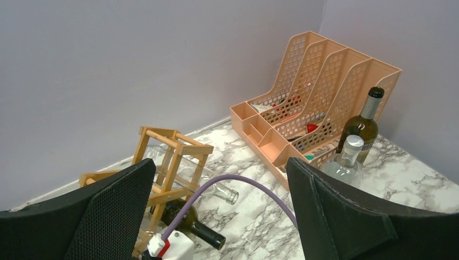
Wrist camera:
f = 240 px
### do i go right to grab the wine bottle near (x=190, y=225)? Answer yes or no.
No

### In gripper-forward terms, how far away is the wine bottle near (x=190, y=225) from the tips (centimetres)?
9.3 cm in the pointing direction.

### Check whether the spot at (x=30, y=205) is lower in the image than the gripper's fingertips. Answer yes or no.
Yes.

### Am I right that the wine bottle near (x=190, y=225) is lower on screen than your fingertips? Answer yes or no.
Yes.

